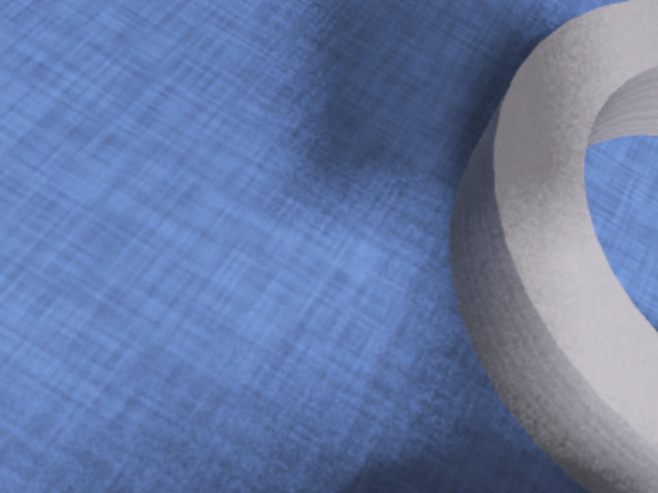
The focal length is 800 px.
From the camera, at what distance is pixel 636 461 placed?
11.7cm

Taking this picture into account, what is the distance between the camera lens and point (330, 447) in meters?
0.129

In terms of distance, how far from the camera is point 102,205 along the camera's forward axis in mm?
144

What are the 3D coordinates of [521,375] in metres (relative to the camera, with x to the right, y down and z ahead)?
(0.032, 0.021, 0.130)

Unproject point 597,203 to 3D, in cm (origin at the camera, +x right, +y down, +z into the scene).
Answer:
(5.6, -0.9, 16.5)

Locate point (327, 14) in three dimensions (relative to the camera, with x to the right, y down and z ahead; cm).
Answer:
(0.0, -5.0, 17.8)

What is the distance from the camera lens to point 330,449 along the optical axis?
128 millimetres

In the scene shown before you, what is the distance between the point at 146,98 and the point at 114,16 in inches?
0.83

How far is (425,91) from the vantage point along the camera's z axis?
6.76 inches

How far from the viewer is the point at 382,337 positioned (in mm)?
140

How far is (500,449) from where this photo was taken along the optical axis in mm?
133

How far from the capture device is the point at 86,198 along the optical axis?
0.144 m

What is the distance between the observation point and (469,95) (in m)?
0.174

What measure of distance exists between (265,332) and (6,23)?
0.079 metres
